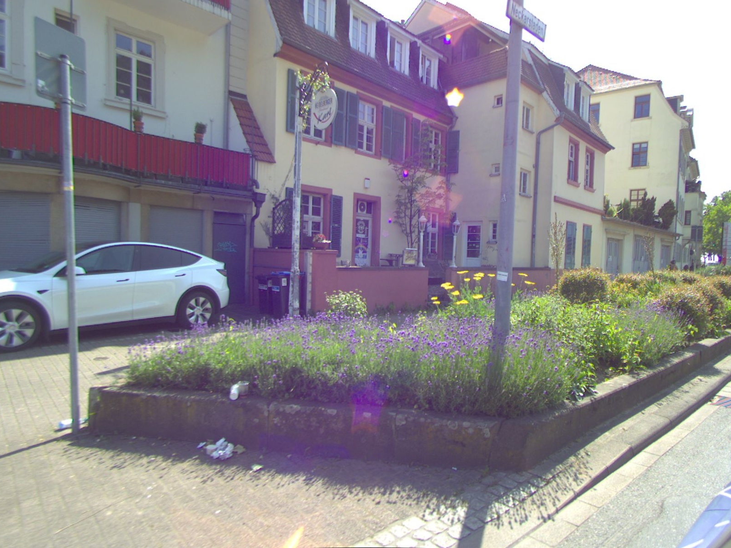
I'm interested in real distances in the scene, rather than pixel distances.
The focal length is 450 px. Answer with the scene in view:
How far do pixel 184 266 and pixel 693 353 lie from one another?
8.38m

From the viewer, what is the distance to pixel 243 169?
11.7m

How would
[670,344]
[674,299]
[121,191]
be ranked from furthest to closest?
1. [121,191]
2. [674,299]
3. [670,344]

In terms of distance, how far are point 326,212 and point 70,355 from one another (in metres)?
8.62

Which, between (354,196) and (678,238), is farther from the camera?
(678,238)

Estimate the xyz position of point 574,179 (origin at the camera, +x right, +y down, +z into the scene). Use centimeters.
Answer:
(909, -396, 1964)

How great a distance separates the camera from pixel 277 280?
33.2 feet

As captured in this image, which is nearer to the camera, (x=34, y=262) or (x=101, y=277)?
(x=101, y=277)

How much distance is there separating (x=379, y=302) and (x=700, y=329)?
6.84 metres

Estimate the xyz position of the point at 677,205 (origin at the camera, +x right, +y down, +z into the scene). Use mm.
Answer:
(22138, -4663, 31913)

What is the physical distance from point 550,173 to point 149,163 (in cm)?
1474

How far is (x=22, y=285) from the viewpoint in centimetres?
666

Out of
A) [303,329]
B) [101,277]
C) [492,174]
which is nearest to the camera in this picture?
[303,329]

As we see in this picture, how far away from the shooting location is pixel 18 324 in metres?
6.61

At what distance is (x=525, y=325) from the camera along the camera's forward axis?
440 centimetres

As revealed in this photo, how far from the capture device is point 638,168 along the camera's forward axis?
34.3 metres

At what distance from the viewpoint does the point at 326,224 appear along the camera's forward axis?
1410 centimetres

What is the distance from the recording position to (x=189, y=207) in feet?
36.1

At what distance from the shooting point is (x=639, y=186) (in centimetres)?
3427

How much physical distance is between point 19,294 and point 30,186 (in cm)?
283

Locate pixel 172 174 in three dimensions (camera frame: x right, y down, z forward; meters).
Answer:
(-4.48, -2.22, 10.51)

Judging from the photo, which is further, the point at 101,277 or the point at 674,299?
the point at 101,277

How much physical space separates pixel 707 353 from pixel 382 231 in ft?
35.1
